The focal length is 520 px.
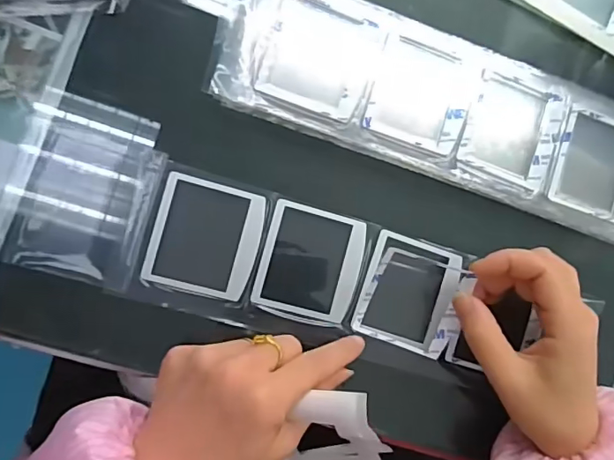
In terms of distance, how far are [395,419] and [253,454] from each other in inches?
6.98

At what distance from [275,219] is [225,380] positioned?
0.11 metres

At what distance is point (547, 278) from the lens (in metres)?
0.26

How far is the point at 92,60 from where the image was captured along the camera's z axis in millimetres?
335

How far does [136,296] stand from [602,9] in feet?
1.20

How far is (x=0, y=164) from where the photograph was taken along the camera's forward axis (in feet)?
1.05

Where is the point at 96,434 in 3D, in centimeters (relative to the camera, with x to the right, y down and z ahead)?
(-10.3, 10.2, 26.5)

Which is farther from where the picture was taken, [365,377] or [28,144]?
[365,377]

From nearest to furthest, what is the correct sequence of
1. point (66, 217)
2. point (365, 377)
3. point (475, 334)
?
point (475, 334) < point (66, 217) < point (365, 377)

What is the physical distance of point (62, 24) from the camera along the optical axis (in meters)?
0.33

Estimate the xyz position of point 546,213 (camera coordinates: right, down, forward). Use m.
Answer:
(0.160, -0.011, 0.330)

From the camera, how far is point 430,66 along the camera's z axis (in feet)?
1.07

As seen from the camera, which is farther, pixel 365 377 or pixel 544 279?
pixel 365 377

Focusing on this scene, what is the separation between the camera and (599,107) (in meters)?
0.33

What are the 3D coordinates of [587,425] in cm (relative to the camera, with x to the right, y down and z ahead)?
(16.0, 11.2, 27.3)

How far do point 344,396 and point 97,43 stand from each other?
25.3cm

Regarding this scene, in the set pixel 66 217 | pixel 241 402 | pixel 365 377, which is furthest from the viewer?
pixel 365 377

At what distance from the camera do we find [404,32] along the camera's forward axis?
32.5 cm

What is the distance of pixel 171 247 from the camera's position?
32.0 cm

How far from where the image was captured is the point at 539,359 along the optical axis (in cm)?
26.6

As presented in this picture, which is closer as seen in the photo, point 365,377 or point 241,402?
point 241,402

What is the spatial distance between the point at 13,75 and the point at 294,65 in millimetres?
161

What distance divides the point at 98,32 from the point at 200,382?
0.714 feet
